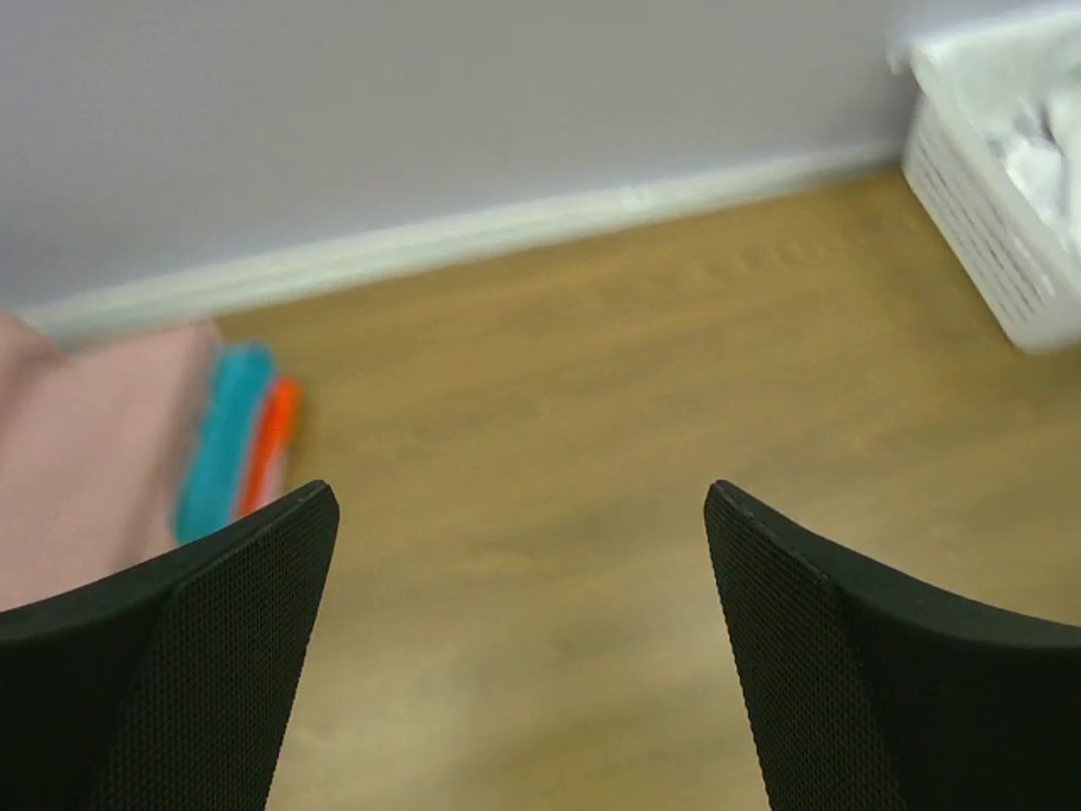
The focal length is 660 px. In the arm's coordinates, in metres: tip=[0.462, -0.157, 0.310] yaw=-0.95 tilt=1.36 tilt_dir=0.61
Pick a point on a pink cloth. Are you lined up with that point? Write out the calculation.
Pink cloth: at (98, 423)
Going straight down, the gripper lands at: (522, 662)
Gap right in the picture ≈ -0.243 m
Gap up in the picture ≈ 0.118 m
Picture right, in the arm's axes = (cos(yaw), sin(yaw)) = (cos(-0.95), sin(-0.95)) = (0.582, -0.813)
Picture up, in the arm's axes = (-sin(yaw), cos(yaw)) = (0.813, 0.582)
Move = gap right · picture right + gap up · picture up = -0.243 · (0.582, -0.813) + 0.118 · (0.813, 0.582) = (-0.045, 0.266) m
Target = tip + move = (0.462, -0.157) + (-0.045, 0.266) = (0.417, 0.109) m
Length of the move = √((-0.045)² + 0.266²) = 0.270 m
Lined up (within 0.02 m)? 0.270 ≥ 0.02, so no
